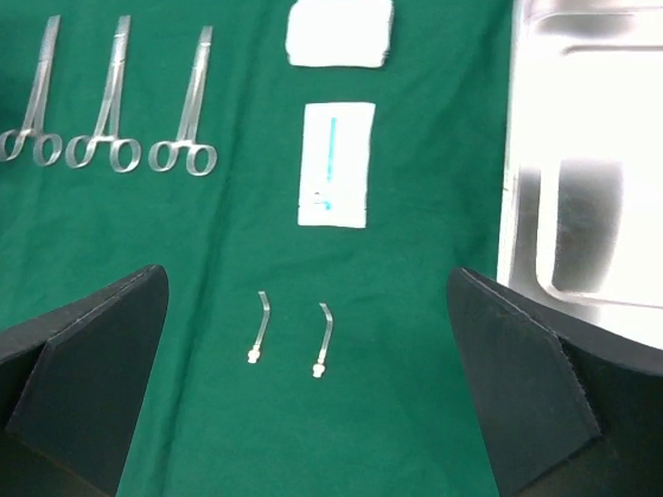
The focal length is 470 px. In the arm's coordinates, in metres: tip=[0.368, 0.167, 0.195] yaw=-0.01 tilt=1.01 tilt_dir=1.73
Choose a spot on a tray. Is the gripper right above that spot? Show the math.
Tray: pixel (595, 227)
Going straight down, the gripper lands at: (372, 267)
Offset right in the picture ~ 0.146 m
Offset up in the picture ~ 0.025 m
Picture right, in the arm's axes = (cos(yaw), sin(yaw)) = (cos(-0.01), sin(-0.01)) = (1.000, -0.010)
Picture up, in the arm's axes = (-sin(yaw), cos(yaw)) = (0.010, 1.000)
Move = offset right * picture right + offset up * picture up = 0.146 * (1.000, -0.010) + 0.025 * (0.010, 1.000) = (0.146, 0.024) m
Target = tip + move = (0.368, 0.167) + (0.146, 0.024) = (0.514, 0.191) m
Distance to move = sqrt(0.146**2 + 0.024**2) = 0.148 m
Lined up (within 0.02 m)? 0.148 >= 0.02, so no
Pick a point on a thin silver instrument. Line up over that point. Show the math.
Thin silver instrument: pixel (108, 123)
Going straight down, the gripper lands at: (372, 267)
Offset right in the picture ~ -0.226 m
Offset up in the picture ~ 0.122 m
Picture right, in the arm's axes = (cos(yaw), sin(yaw)) = (cos(-0.01), sin(-0.01)) = (1.000, -0.010)
Picture up, in the arm's axes = (-sin(yaw), cos(yaw)) = (0.010, 1.000)
Move = offset right * picture right + offset up * picture up = -0.226 * (1.000, -0.010) + 0.122 * (0.010, 1.000) = (-0.225, 0.124) m
Target = tip + move = (0.368, 0.167) + (-0.225, 0.124) = (0.143, 0.291) m
Distance to move = sqrt((-0.225)**2 + 0.124**2) = 0.257 m
Lined up to begin with (within 0.02 m)? 0.257 >= 0.02, so no
